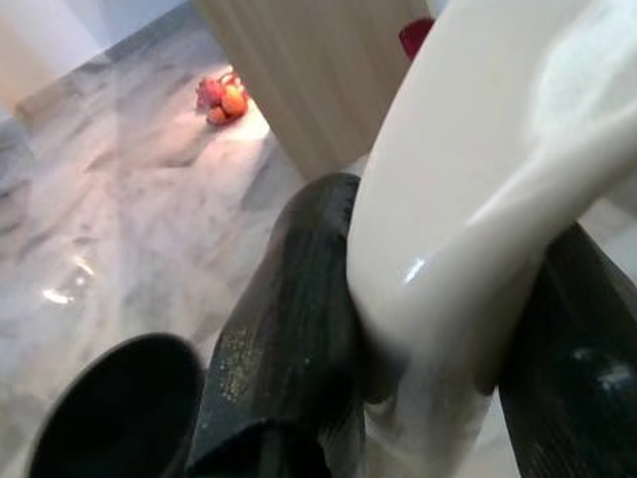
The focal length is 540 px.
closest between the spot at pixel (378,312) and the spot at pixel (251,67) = spot at pixel (378,312)
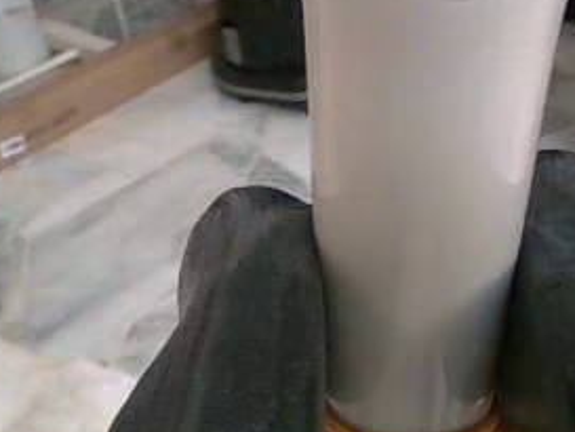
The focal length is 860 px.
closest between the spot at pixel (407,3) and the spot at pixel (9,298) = spot at pixel (407,3)
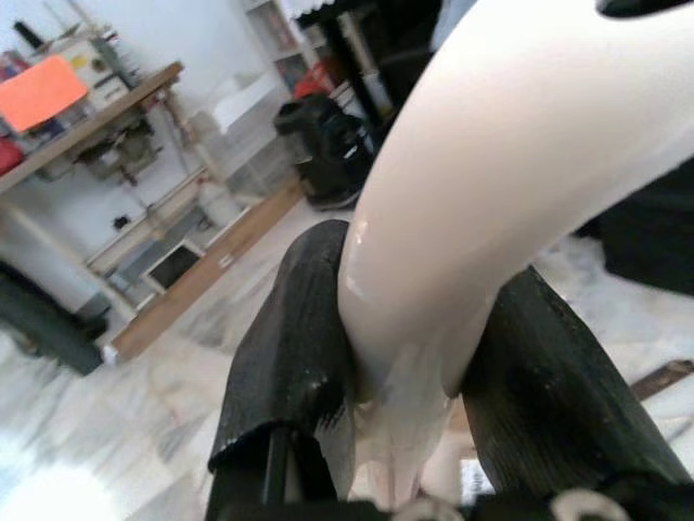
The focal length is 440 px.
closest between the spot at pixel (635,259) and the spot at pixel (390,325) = spot at pixel (390,325)
